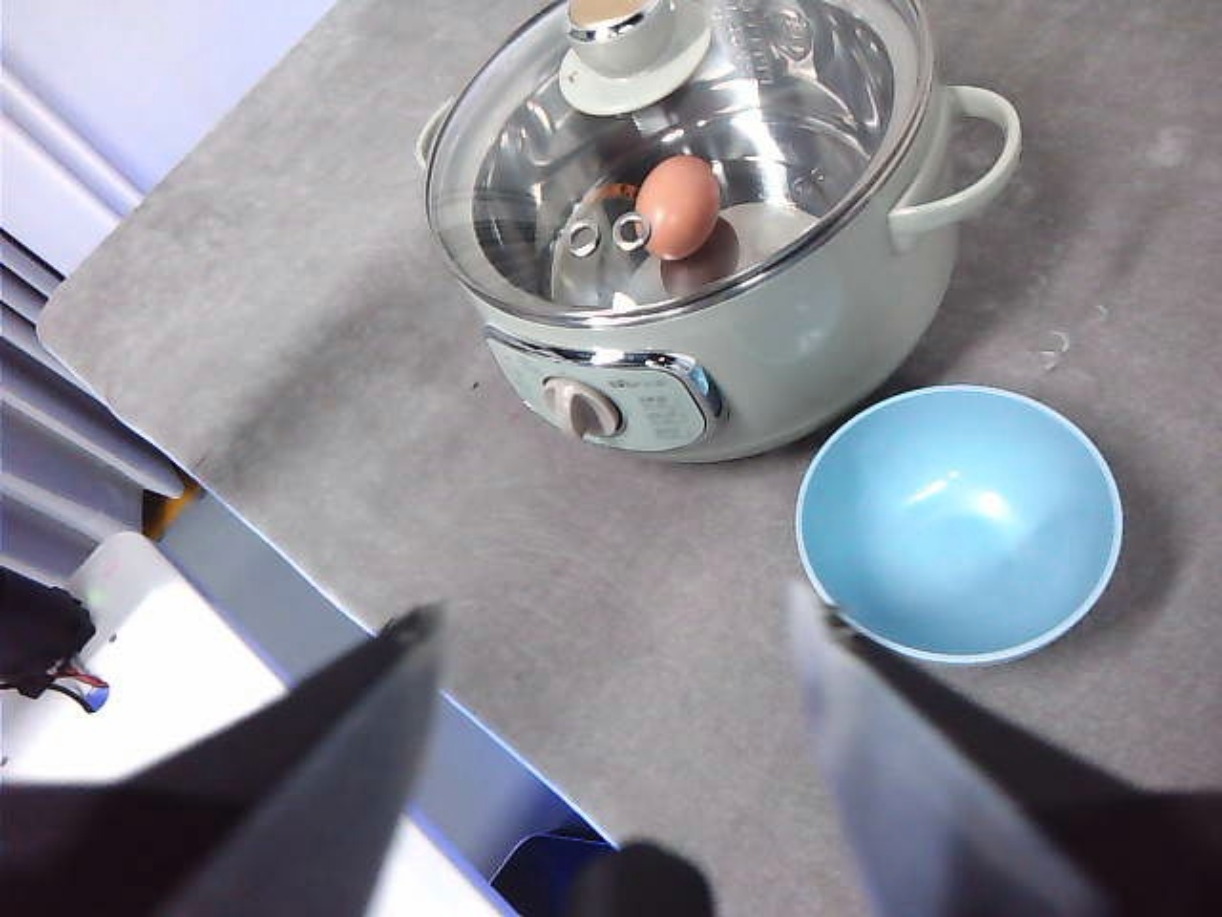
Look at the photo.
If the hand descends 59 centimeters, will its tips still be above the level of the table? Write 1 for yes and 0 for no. 0
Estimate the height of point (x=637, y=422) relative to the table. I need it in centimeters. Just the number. 7.8
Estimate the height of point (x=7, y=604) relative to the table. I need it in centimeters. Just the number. 6.1
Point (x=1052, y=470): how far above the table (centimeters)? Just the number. 3.4
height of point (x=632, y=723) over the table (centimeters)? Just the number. 0.0
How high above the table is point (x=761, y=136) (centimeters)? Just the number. 6.0
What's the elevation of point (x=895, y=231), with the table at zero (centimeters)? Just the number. 11.3
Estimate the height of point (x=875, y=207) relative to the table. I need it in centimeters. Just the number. 12.7
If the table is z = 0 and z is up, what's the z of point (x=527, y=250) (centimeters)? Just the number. 9.3
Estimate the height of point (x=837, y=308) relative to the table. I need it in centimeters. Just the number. 9.9
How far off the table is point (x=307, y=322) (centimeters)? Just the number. 0.0
